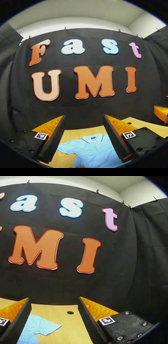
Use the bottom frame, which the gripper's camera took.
How far back from the lens is the surface at (1, 203)?
1: 61.5 cm 2: 25.3 cm 3: 39.5 cm
Answer:
3
Distance of the surface at (56, 236) from the lens?
1: 152.3 cm 2: 36.8 cm 3: 59.1 cm 4: 94.9 cm
Answer:
3
Which is further into the scene, the surface at (1, 239) or the surface at (84, 226)?
1: the surface at (84, 226) 2: the surface at (1, 239)
Answer:
1
How far off is the surface at (31, 253) from whoever took this picture?
1: 51.9 cm 2: 15.9 cm 3: 28.8 cm 4: 8.8 cm
Answer:
1
Estimate how far from the lens the surface at (12, 260) is.
1: 14.3 cm 2: 25.8 cm 3: 46.5 cm 4: 7.9 cm
Answer:
3
camera to the surface at (63, 193) distance pls
1: 62.5 cm 2: 88.7 cm 3: 44.1 cm
Answer:
1
